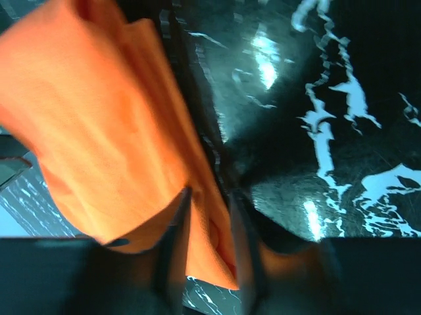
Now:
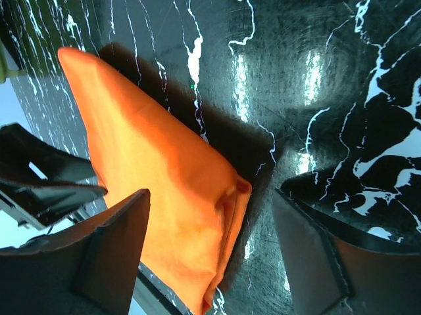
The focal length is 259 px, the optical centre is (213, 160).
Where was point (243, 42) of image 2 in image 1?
out of view
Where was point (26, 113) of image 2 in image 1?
out of view
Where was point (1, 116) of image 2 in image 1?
out of view
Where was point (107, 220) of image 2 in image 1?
on the gripper
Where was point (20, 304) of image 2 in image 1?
on the gripper
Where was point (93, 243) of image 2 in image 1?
on the gripper
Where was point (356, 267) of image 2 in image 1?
on the gripper
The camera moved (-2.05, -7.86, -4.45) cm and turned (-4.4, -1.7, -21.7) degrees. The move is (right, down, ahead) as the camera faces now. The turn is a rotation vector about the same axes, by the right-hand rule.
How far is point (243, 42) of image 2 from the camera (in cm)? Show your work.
In image 1: out of view, so can't triangulate
Depth ≈ 13.0 cm
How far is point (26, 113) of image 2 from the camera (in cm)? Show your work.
In image 1: out of view, so can't triangulate
Depth ≈ 66.3 cm
